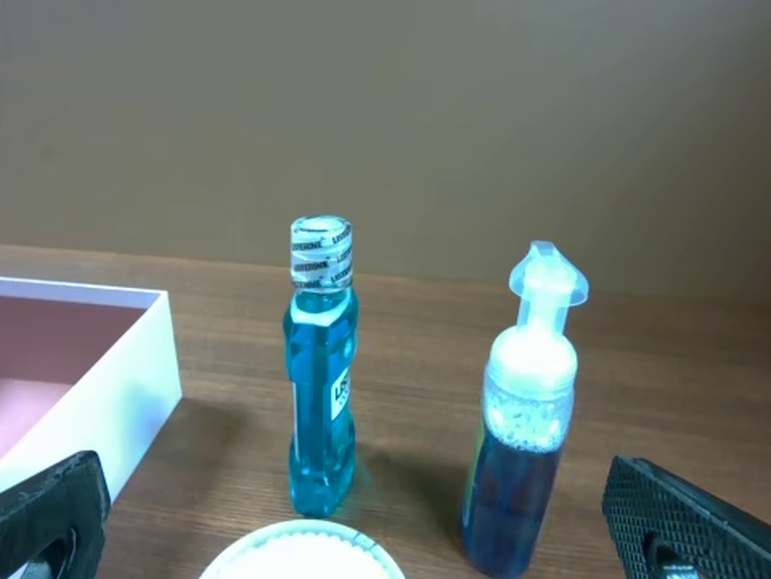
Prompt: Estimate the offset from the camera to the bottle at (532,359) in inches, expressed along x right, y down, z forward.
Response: [3.0, 1.3, 9.7]

